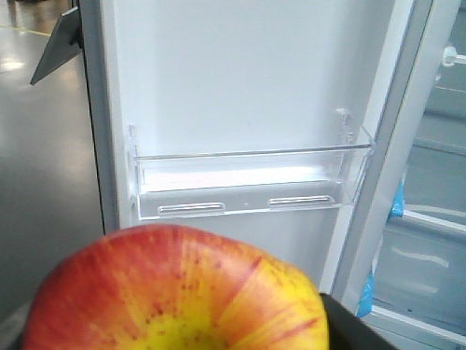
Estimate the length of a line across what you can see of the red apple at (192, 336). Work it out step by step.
Physical size ≈ 6.0 cm
Edge pixels: (23, 336), (328, 336)
Size in the image = 328 - 23 = 305 px
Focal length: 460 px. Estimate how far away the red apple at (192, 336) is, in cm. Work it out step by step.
Depth = focal length * physical size / size in the image = 460 * 6.0 / 305 = 9.0 cm
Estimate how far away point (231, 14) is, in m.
0.505
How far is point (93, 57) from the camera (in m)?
0.491
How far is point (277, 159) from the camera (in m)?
0.590
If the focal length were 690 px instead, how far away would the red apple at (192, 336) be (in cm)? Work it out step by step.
Depth = focal length * physical size / size in the image = 690 * 6.0 / 305 = 13.6 cm
